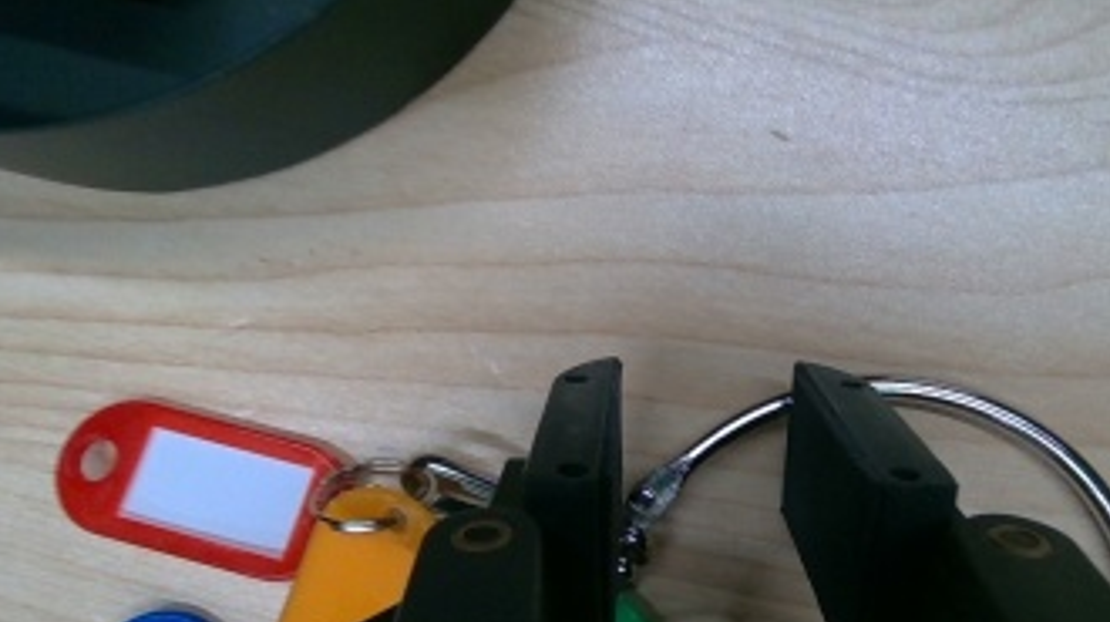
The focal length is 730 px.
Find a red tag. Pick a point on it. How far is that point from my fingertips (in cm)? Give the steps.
Where the fingertips would meet: pixel (702, 439), depth: about 11.2 cm
Red tag: pixel (186, 482), depth: about 11.3 cm
Forward = object depth - fingertip depth = 11.3 - 11.2 = 0.1 cm
Right of the fingertips: about -8.0 cm
Down from the fingertips: about 0.7 cm
Distance = sqrt(forward^2 + right^2 + down^2) = sqrt(0.1^2 + (-8.0)^2 + 0.7^2) = 8.0 cm
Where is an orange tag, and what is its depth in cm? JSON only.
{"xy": [354, 569], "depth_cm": 10.3}
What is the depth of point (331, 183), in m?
0.114
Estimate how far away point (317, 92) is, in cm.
9.8
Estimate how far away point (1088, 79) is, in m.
0.106
